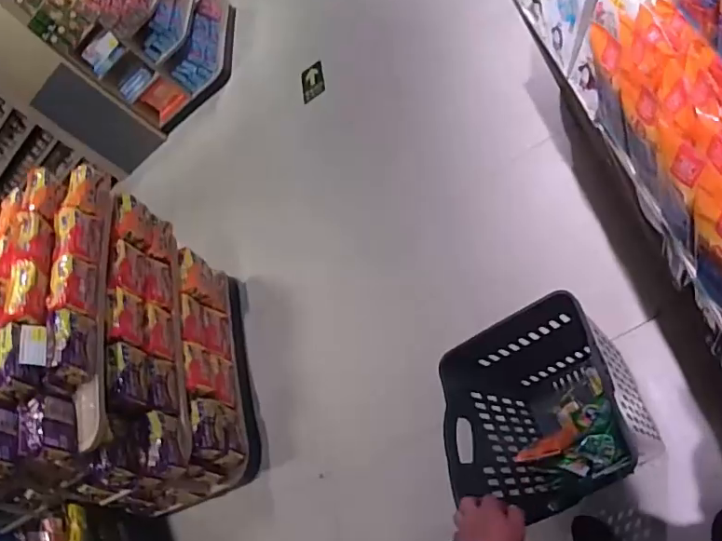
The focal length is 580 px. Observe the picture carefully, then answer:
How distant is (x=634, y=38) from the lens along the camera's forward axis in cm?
75.0

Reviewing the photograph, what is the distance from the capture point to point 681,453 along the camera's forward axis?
135.5 cm

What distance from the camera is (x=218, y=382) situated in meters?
2.169

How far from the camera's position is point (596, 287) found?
172.6cm

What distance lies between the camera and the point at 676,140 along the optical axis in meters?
0.658

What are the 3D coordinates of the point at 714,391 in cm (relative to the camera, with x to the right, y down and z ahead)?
(92.0, 34.9, 130.4)

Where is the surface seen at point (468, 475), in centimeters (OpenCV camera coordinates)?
(21.2, 44.8, 118.7)

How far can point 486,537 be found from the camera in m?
0.699

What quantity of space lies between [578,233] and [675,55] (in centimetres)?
119.2

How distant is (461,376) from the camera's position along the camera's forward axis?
4.527 ft

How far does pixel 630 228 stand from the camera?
1.735m

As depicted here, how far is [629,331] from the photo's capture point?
1592 millimetres

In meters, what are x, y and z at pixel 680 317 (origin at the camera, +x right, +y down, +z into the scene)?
(0.917, 0.151, 1.481)
